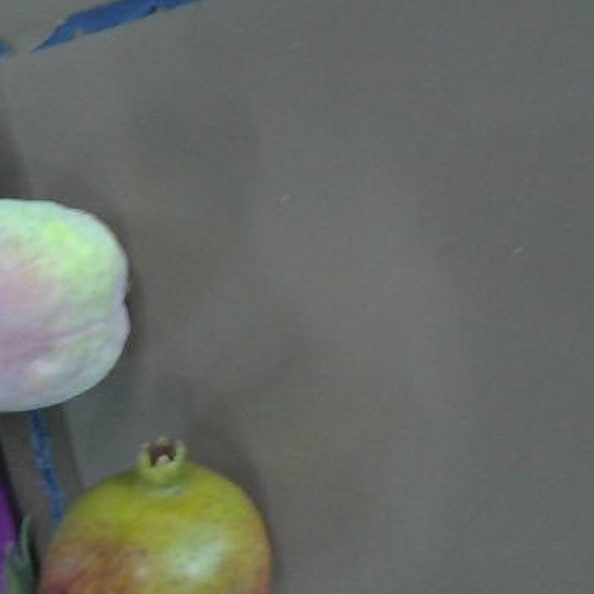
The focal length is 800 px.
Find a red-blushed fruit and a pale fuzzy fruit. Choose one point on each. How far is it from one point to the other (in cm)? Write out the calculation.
Red-blushed fruit: pixel (164, 541), depth ≈ 25.8 cm
Pale fuzzy fruit: pixel (11, 284), depth ≈ 26.5 cm
Offset in the image plane ≈ 9.8 cm
Depth offset = 26.5 - 25.8 = 0.7 cm
Total distance = √(offset in the image plane² + depth offset²) = √(9.8² + 0.7²) = 9.8 cm
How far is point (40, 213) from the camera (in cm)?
28.7
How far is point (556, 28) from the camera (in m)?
0.274
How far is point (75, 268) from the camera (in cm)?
28.0
